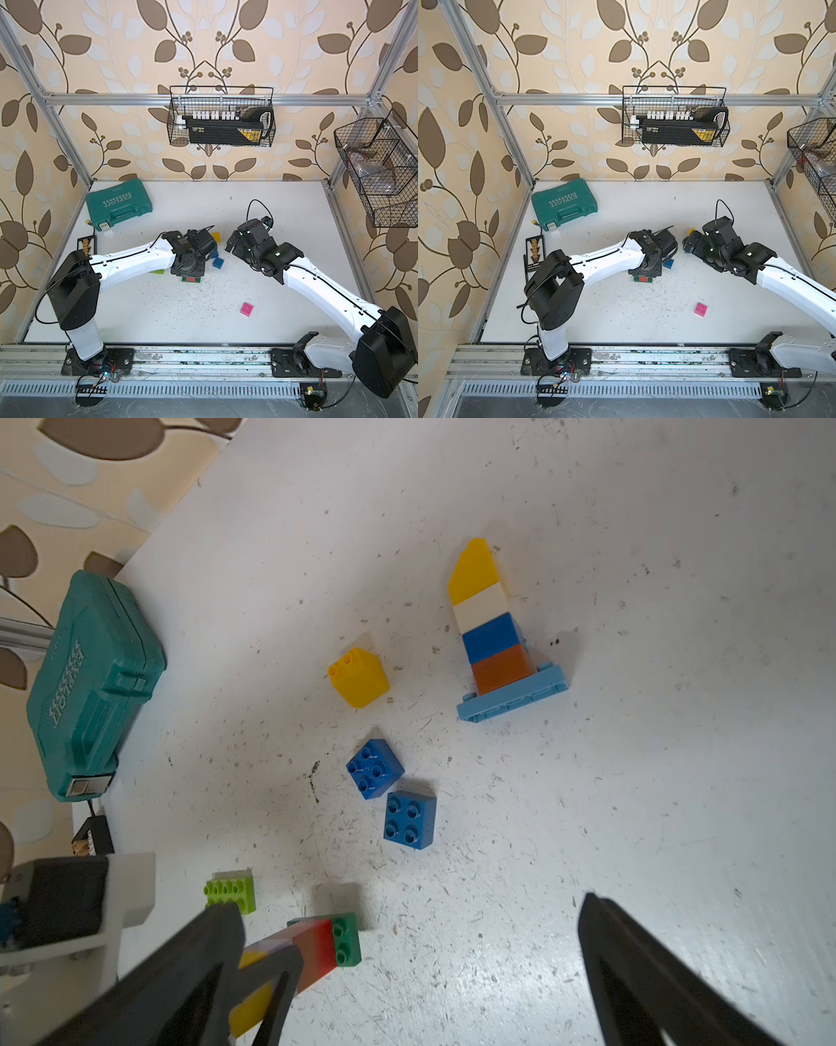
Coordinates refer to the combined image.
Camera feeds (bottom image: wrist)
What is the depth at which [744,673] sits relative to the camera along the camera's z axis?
189mm

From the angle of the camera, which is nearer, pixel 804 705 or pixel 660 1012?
pixel 660 1012

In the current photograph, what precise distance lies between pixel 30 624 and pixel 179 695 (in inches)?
16.27

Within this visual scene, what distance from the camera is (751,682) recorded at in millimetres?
188

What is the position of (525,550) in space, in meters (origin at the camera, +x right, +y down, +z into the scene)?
(0.073, -0.116, 0.242)

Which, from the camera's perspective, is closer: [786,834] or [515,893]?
[786,834]

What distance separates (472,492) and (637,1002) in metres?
0.289

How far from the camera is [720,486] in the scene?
198 mm

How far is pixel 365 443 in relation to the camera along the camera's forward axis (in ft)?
1.024

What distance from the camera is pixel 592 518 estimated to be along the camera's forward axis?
22.5cm

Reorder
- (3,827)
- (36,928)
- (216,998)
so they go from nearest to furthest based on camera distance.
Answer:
1. (216,998)
2. (36,928)
3. (3,827)

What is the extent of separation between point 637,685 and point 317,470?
0.338 meters

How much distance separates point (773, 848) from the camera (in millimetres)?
182

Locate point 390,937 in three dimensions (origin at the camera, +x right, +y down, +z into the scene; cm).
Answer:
(-2.1, 14.8, 27.4)

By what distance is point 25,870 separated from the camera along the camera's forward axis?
0.161 m

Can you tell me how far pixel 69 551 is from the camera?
0.472 metres

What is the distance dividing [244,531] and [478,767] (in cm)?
35.9
